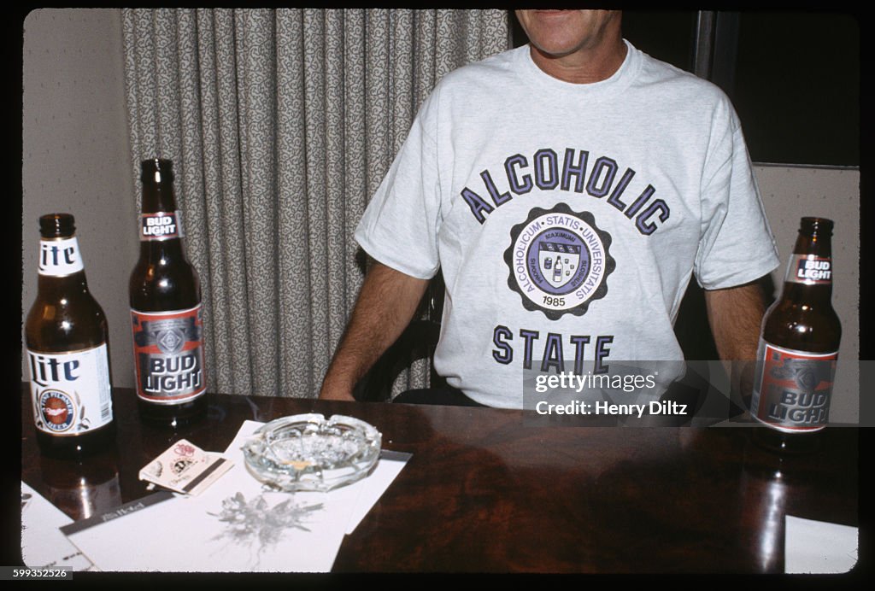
The distance separating the brown glass bottle near (167, 310) and the glass ashtray near (312, 452) is roughly 178 mm.
Along the camera's viewing axis, pixel (598, 172) is 1035 mm out.
The camera is separated from the brown glass bottle near (167, 310) by 801 mm.
Pixel (695, 90) and pixel (620, 185) are 156 mm apart.
In this image, the depth of the glass ashtray near (312, 452) is roughly 749 mm.
The depth of pixel (695, 90) is 1082 mm.
